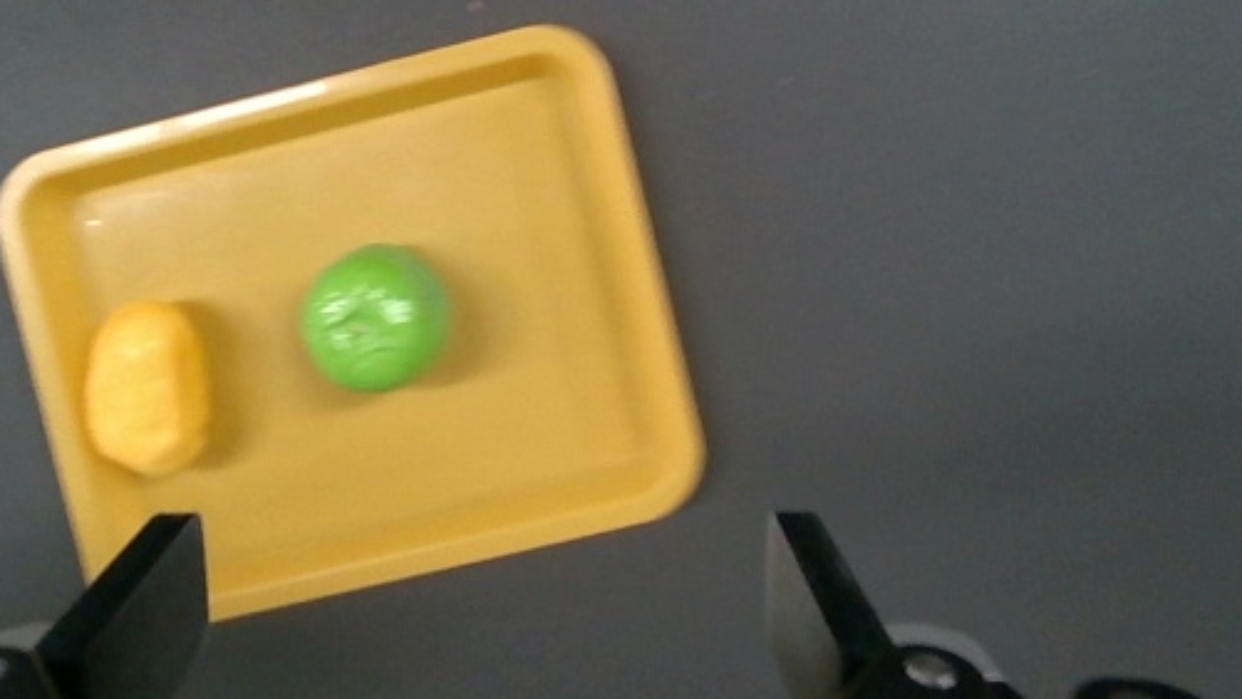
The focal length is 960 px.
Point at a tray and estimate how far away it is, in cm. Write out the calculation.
Position in the image: (479, 154)
Opposite edges: (42, 410), (656, 256)
Apparent span = sqrt((656 - 42)^2 + (410 - 256)^2) = 633 px
Actual span ≈ 32.9 cm
Distance from the camera = focal length * actual span / apparent span = 960 * 32.9 / 633 = 49.9 cm
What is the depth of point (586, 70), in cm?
49.4
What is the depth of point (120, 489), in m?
0.514
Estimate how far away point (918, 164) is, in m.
0.518
